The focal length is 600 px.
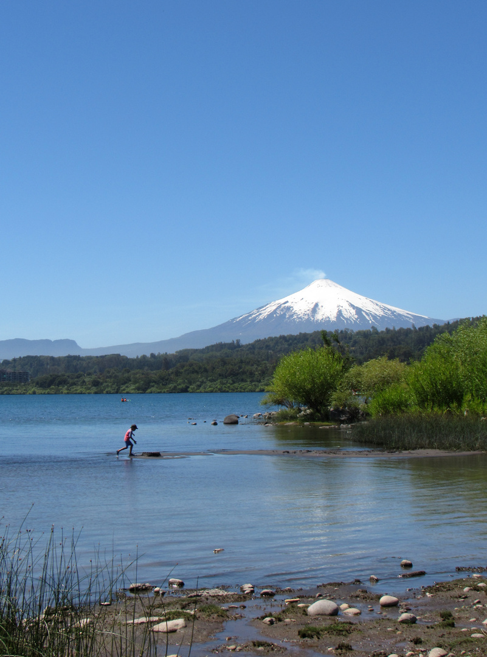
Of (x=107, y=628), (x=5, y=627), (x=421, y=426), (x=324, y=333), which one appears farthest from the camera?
(x=324, y=333)

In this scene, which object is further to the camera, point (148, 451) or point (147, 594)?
point (148, 451)

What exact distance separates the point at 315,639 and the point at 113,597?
3.78 meters

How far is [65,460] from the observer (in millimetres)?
35062

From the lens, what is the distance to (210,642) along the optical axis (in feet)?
25.6

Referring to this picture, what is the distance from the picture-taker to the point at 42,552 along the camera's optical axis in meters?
12.9

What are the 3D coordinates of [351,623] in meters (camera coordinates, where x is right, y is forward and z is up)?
(1.50, 8.30, -4.11)

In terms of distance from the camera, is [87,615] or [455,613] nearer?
[87,615]

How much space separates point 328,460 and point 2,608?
88.4 feet

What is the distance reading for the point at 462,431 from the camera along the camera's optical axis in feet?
118

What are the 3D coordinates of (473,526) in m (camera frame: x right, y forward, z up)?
(5.62, 14.55, -4.84)

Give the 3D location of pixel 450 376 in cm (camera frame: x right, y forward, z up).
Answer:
(1486, 4266, -342)

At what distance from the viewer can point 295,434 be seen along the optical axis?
5219 centimetres

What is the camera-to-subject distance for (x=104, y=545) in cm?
1355

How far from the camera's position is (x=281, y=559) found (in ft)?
39.5

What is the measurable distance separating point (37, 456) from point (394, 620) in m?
33.5

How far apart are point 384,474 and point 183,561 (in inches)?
613

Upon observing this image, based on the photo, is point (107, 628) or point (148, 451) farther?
point (148, 451)

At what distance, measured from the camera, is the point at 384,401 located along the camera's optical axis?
48.7 meters

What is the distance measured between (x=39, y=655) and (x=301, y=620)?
13.5ft

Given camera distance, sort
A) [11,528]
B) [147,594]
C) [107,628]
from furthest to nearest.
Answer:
[11,528], [147,594], [107,628]

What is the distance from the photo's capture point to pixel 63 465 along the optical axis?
107 ft

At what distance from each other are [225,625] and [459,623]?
3214 mm
